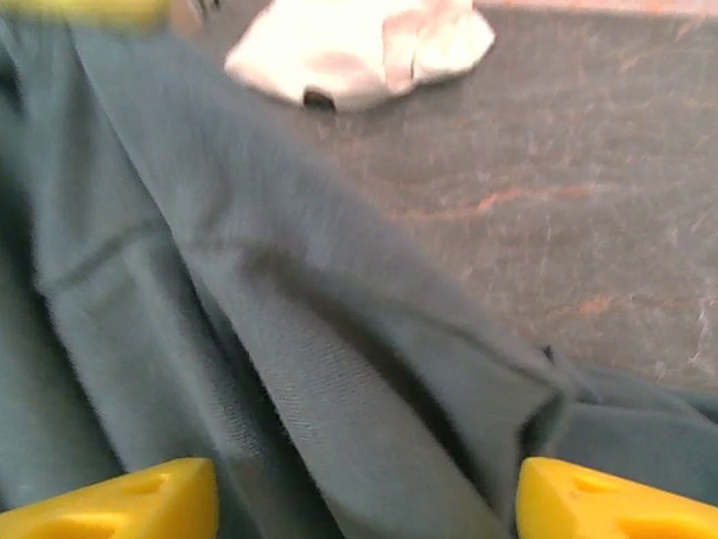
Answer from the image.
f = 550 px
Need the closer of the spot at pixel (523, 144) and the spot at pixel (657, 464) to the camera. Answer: the spot at pixel (657, 464)
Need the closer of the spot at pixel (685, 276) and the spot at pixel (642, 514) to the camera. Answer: the spot at pixel (642, 514)
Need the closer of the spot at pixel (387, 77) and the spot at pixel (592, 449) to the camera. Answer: the spot at pixel (592, 449)
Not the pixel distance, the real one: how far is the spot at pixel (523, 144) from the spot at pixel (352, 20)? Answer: approx. 19.4 centimeters
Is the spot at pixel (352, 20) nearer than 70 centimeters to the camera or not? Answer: yes
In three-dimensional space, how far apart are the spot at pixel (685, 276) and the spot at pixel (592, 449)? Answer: approx. 15.9 centimeters
